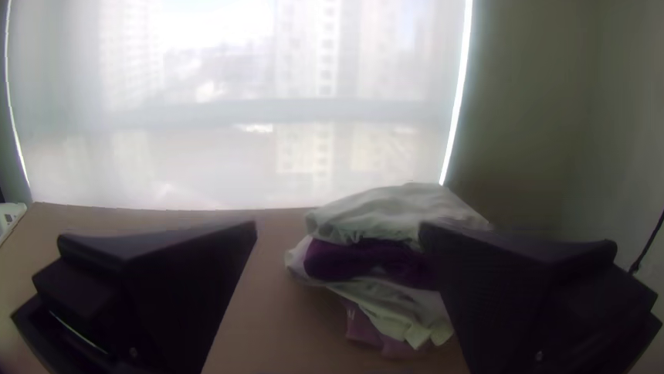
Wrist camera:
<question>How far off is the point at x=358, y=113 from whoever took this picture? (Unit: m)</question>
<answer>0.732 metres</answer>
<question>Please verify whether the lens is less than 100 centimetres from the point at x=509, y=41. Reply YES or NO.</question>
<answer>YES</answer>
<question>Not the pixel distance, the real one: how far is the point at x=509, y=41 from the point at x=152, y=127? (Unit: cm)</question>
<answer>103.5 centimetres</answer>
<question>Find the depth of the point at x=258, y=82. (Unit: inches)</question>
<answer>25.4 inches</answer>
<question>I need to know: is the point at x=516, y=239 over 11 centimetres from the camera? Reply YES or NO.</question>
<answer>NO</answer>
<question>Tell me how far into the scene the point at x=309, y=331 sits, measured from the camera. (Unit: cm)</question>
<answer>35.2 centimetres</answer>
